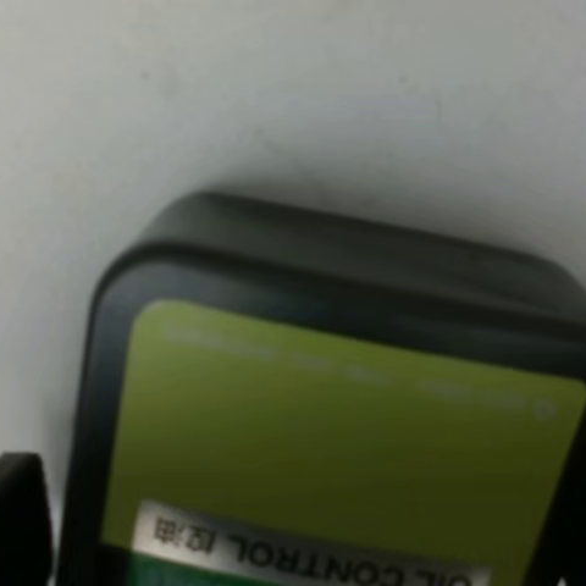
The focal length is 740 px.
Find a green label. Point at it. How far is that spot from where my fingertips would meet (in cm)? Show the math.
Where the fingertips would meet: at (296, 479), depth ~ 12.0 cm
Green label: at (293, 430), depth ~ 8.8 cm
Ahead = object depth - fingertip depth = 8.8 - 12.0 = -3.2 cm
Right of the fingertips ~ -0.1 cm
Down from the fingertips ~ -1.4 cm
Total distance = sqrt(ahead**2 + right**2 + down**2) = sqrt((-3.2)**2 + (-0.1)**2 + (-1.4)**2) = 3.5 cm
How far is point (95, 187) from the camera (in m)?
0.119
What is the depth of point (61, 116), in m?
0.116
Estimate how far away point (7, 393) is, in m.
0.129
